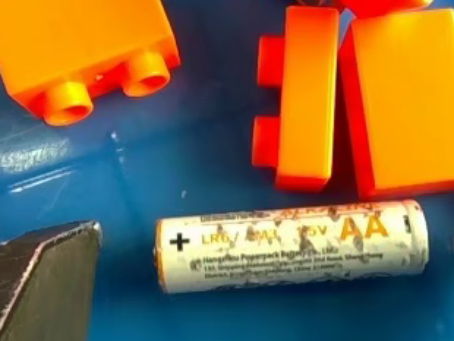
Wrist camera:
[INFO] pixel of the AA battery: (293,246)
